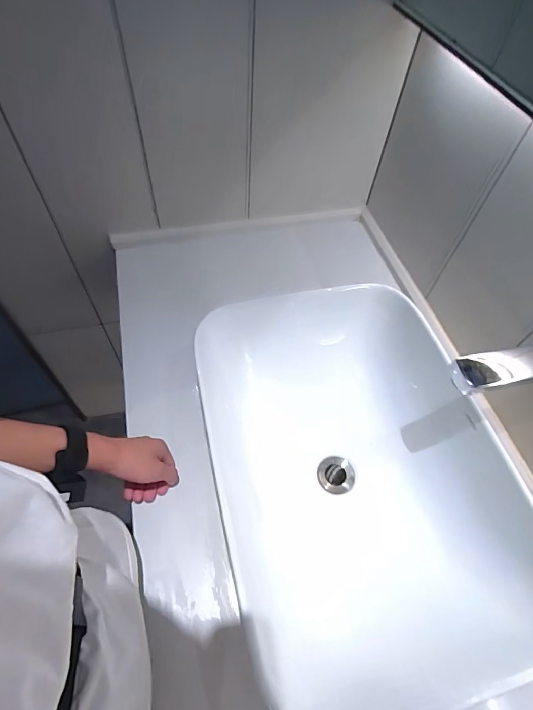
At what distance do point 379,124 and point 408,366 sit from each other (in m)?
0.57

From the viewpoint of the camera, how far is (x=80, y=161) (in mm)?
886

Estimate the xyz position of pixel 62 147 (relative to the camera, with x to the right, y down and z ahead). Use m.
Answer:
(-0.453, -0.462, 0.858)

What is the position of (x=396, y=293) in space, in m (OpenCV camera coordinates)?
(0.207, -0.097, 0.614)

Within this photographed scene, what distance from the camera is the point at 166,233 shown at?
0.83 m

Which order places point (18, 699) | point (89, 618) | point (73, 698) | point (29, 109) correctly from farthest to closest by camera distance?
point (29, 109) > point (89, 618) > point (73, 698) > point (18, 699)

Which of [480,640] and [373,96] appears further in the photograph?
[373,96]

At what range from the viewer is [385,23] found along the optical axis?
25.65 inches

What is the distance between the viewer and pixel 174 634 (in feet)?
1.58

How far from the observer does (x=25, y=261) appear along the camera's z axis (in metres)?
0.77

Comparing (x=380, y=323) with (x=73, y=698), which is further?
(x=380, y=323)

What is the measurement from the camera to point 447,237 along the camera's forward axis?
2.359ft

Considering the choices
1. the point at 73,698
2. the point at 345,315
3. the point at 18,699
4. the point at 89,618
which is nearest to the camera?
the point at 18,699

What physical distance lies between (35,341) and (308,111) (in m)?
0.85

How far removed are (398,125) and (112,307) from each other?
80.7 centimetres

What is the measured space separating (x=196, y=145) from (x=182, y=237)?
0.36 meters

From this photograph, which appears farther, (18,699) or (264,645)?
(264,645)

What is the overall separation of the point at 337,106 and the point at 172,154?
505mm

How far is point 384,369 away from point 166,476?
0.38 meters

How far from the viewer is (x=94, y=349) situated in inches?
41.24

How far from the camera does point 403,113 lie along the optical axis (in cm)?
82.7

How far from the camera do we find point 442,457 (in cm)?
57.6

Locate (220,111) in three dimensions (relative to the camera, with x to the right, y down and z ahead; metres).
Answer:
(-0.106, -0.558, 0.885)
